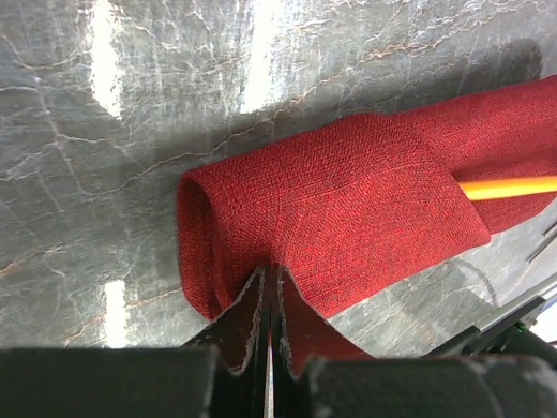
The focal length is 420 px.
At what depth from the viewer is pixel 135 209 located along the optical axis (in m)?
0.124

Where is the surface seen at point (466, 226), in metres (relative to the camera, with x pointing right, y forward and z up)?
(0.087, 0.193, -0.008)

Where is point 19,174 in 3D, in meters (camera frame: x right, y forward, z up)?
(-0.063, 0.100, 0.008)

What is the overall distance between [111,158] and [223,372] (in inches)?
3.48

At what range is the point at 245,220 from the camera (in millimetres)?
121

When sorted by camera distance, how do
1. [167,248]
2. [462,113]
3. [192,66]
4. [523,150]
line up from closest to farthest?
[192,66], [167,248], [462,113], [523,150]

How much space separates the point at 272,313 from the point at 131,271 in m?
0.055

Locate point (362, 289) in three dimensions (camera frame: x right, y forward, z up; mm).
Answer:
(36, 182, -35)

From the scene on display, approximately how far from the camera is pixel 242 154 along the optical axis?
13.1 cm

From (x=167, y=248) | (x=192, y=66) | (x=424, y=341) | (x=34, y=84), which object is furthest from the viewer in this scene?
(x=424, y=341)

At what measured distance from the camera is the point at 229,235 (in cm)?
12.0

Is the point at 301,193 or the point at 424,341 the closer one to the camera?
the point at 301,193

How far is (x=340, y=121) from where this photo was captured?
14.7 cm

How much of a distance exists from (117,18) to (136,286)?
81 millimetres

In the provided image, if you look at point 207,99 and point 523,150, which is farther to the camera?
point 523,150

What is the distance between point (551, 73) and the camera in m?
0.252

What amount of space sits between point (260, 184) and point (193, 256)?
37 millimetres

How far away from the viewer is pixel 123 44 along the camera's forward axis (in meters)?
0.101

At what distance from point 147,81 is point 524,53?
0.662ft

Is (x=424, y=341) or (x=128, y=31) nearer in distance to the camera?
(x=128, y=31)

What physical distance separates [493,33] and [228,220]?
15.9 centimetres

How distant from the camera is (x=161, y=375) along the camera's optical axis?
33mm

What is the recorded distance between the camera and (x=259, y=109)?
0.135 metres
